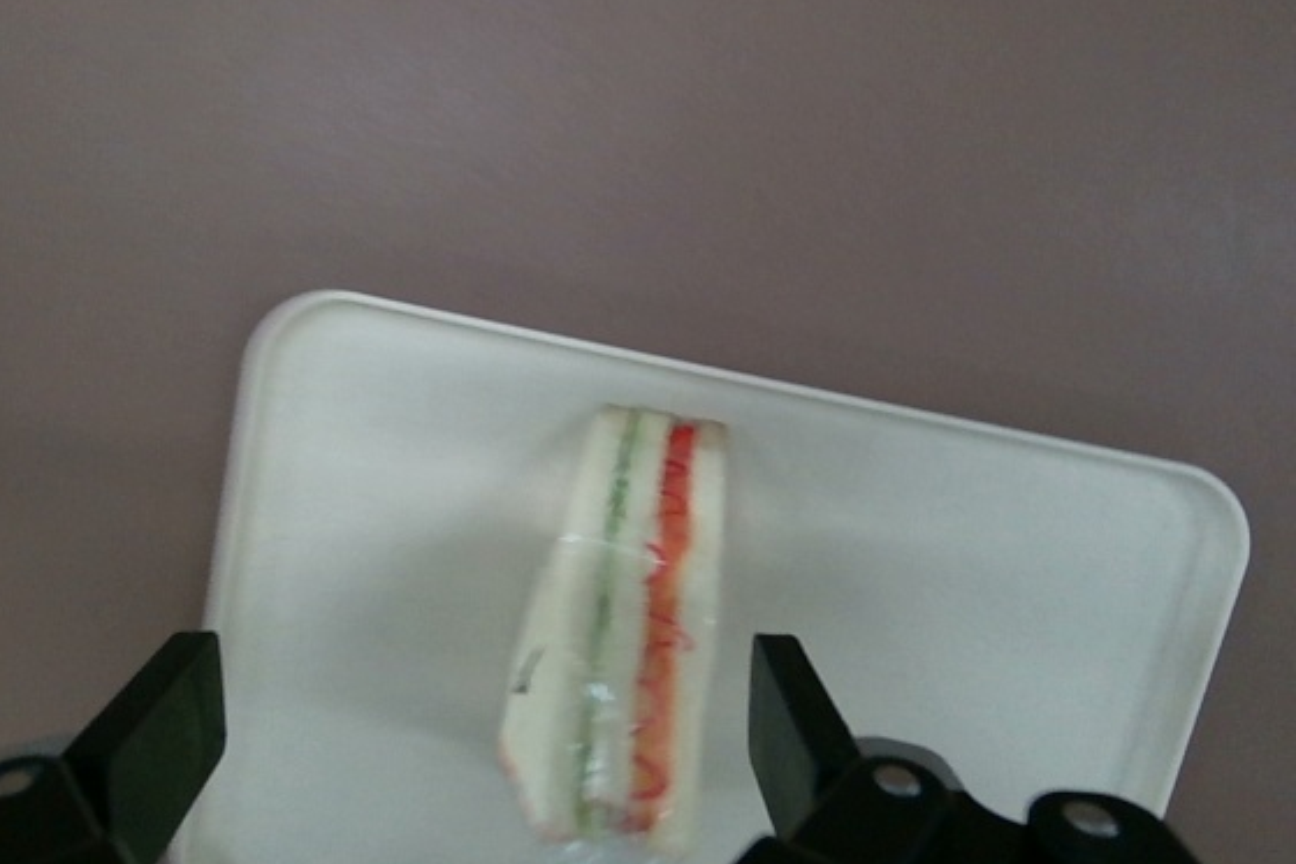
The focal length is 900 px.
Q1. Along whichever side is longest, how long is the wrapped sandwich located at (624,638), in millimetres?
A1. 141

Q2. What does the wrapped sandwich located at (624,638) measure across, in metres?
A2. 0.063

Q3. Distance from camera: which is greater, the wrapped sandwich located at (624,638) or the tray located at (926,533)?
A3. tray

